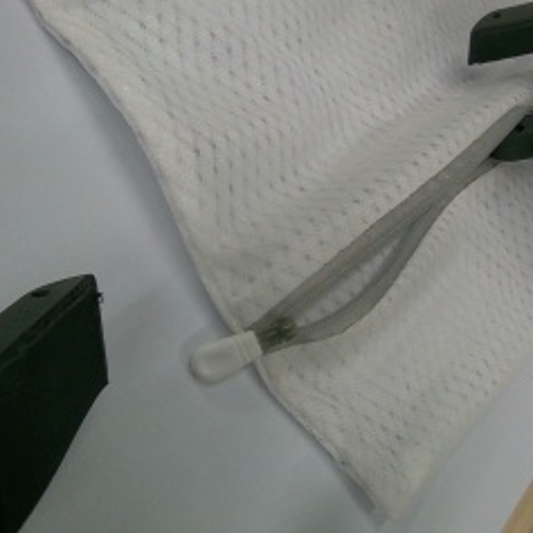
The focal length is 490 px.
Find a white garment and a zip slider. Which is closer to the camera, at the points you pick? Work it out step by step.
White garment: at (304, 100), depth ≈ 18.2 cm
Zip slider: at (228, 354), depth ≈ 14.4 cm
Comparison: 14.4 < 18.2
Closer to the camera: zip slider
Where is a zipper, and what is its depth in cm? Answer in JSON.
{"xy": [282, 329], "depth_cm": 15.2}
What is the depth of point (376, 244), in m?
0.17
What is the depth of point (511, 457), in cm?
19.3
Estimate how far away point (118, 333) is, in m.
0.13
